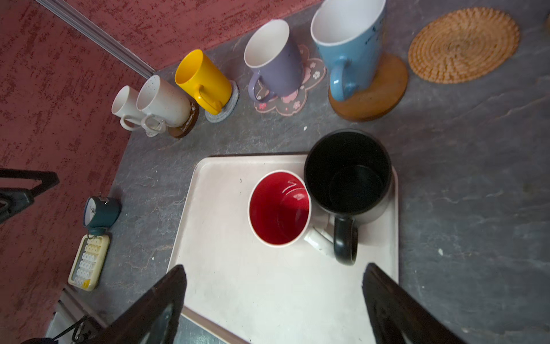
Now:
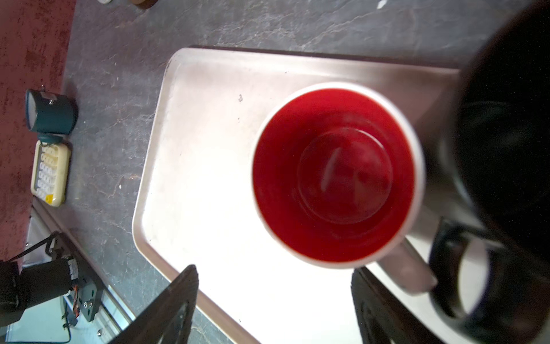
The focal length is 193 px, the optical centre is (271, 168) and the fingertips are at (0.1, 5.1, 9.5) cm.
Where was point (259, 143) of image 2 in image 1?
[251, 201]
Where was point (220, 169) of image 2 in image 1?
[229, 225]
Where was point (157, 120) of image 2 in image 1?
[187, 202]
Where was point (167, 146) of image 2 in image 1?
[193, 219]
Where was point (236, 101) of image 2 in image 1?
[238, 183]
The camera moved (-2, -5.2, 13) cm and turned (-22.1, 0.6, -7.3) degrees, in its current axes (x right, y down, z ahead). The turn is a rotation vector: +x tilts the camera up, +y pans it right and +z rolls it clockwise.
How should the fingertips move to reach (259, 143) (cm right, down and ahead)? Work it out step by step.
In image 1: (251, 201)
Lens distortion: small, but non-square pixels can throw off triangulation
Depth ≈ 11.3 cm
Right of the camera = (x - centre x) × depth / focal length = (259 - 271) × 11.3 / 193 = -0.7 cm
Down from the camera = (y - centre y) × depth / focal length = (143 - 168) × 11.3 / 193 = -1.5 cm
From the fingertips = (right, down, depth) - fingertips = (-0.7, -1.5, 11.3) - (0.1, 5.1, 9.5) = (-0.8, -6.6, 1.8) cm
If I closed now, would that point be between the fingertips? no
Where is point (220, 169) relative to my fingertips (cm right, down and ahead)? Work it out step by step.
In image 1: (229, 225)
Lens distortion: small, but non-square pixels can throw off triangulation
Depth ≈ 22.9 cm
Right of the camera = (x - centre x) × depth / focal length = (220 - 271) × 22.9 / 193 = -6.1 cm
Down from the camera = (y - centre y) × depth / focal length = (169 - 168) × 22.9 / 193 = 0.1 cm
From the fingertips = (right, down, depth) - fingertips = (-6.1, 0.1, 22.9) - (0.1, 5.1, 9.5) = (-6.2, -5.0, 13.4) cm
If I closed now, would that point be between the fingertips? no
